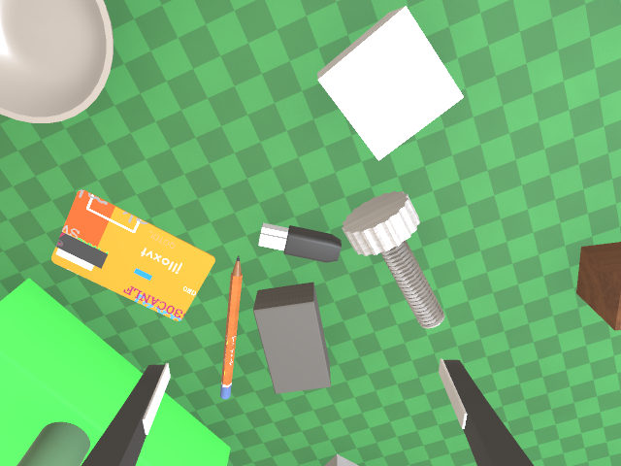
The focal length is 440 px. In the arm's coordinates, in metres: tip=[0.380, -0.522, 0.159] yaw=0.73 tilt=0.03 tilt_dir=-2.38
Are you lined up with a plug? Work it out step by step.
Plug: at (301, 242)
Spot straight below the gripper: (309, 240)
Offset right in the image: about -0.005 m
Offset up in the image: about -0.001 m
Image right, in the arm's axes = (cos(yaw), sin(yaw)) = (cos(0.73), sin(0.73)) = (0.745, 0.667)
Image up, in the arm's axes = (-sin(yaw), cos(yaw)) = (-0.667, 0.745)
Move = offset right * image right + offset up * image up = -0.005 * (0.745, 0.667) + (-0.001) * (-0.667, 0.745) = (-0.003, -0.004) m
Target = tip + move = (0.380, -0.522) + (-0.003, -0.004) = (0.377, -0.526) m
Length of the move = sqrt((-0.003)^2 + (-0.004)^2) = 0.005 m
Lined up (within 0.02 m)? 0.005 < 0.02, so yes
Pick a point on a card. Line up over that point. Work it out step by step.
Card: at (131, 256)
Spot straight below the gripper: (309, 240)
Offset right in the image: about -0.107 m
Offset up in the image: about -0.017 m
Image right, in the arm's axes = (cos(yaw), sin(yaw)) = (cos(0.73), sin(0.73)) = (0.745, 0.667)
Image up, in the arm's axes = (-sin(yaw), cos(yaw)) = (-0.667, 0.745)
Move = offset right * image right + offset up * image up = -0.107 * (0.745, 0.667) + (-0.017) * (-0.667, 0.745) = (-0.068, -0.084) m
Target = tip + move = (0.380, -0.522) + (-0.068, -0.084) = (0.312, -0.606) m
Length of the move = sqrt((-0.068)^2 + (-0.084)^2) = 0.108 m
Lined up to begin with (within 0.02 m)? 0.108 >= 0.02, so no
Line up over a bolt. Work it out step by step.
Bolt: at (388, 231)
Spot straight below the gripper: (309, 240)
Offset right in the image: about 0.039 m
Offset up in the image: about 0.016 m
Image right, in the arm's axes = (cos(yaw), sin(yaw)) = (cos(0.73), sin(0.73)) = (0.745, 0.667)
Image up, in the arm's axes = (-sin(yaw), cos(yaw)) = (-0.667, 0.745)
Move = offset right * image right + offset up * image up = 0.039 * (0.745, 0.667) + 0.016 * (-0.667, 0.745) = (0.018, 0.038) m
Target = tip + move = (0.380, -0.522) + (0.018, 0.038) = (0.398, -0.484) m
Length of the move = sqrt(0.018^2 + 0.038^2) = 0.042 m
Lined up to begin with (within 0.02 m)? 0.042 >= 0.02, so no
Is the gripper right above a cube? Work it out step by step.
Cube: at (389, 83)
Spot straight below the gripper: (309, 240)
Offset right in the image: about 0.034 m
Offset up in the image: about 0.085 m
Image right, in the arm's axes = (cos(yaw), sin(yaw)) = (cos(0.73), sin(0.73)) = (0.745, 0.667)
Image up, in the arm's axes = (-sin(yaw), cos(yaw)) = (-0.667, 0.745)
Move = offset right * image right + offset up * image up = 0.034 * (0.745, 0.667) + 0.085 * (-0.667, 0.745) = (-0.031, 0.086) m
Target = tip + move = (0.380, -0.522) + (-0.031, 0.086) = (0.349, -0.436) m
Length of the move = sqrt((-0.031)^2 + 0.086^2) = 0.091 m
Lined up (within 0.02 m)? 0.091 >= 0.02, so no
